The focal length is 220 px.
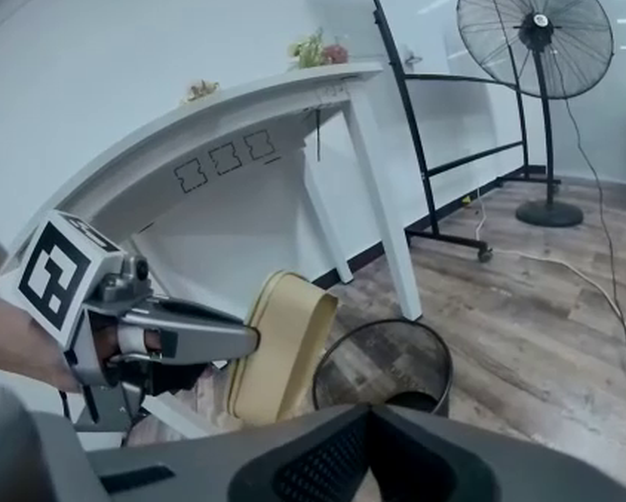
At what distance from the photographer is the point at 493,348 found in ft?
1.442

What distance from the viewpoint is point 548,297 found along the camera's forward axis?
1.513ft

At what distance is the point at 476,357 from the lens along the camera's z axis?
44.8cm

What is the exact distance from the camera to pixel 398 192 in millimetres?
1226

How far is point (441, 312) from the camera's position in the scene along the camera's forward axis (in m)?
0.661

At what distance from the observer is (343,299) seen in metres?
1.031

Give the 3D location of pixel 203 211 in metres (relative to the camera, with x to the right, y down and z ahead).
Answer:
(-0.449, -0.167, 0.938)

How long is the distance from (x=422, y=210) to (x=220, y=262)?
1.167 metres

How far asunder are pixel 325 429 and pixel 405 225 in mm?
1358

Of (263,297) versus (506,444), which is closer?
(506,444)

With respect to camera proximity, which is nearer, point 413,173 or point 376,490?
point 376,490

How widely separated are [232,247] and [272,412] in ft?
2.915

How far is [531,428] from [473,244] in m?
0.752

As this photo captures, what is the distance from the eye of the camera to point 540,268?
58.4 cm

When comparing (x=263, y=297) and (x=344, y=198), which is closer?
(x=263, y=297)

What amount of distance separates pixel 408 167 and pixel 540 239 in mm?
830

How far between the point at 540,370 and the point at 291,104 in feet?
2.762

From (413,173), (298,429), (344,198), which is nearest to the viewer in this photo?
(298,429)

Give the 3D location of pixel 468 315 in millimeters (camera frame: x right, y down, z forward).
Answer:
(503, 202, 590)

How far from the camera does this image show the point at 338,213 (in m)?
1.130

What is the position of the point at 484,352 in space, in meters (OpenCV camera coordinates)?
(0.461, 0.271, 0.446)

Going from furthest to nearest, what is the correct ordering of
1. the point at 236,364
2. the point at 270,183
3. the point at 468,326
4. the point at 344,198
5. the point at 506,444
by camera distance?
the point at 344,198 → the point at 270,183 → the point at 468,326 → the point at 236,364 → the point at 506,444

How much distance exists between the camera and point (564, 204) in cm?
82.4
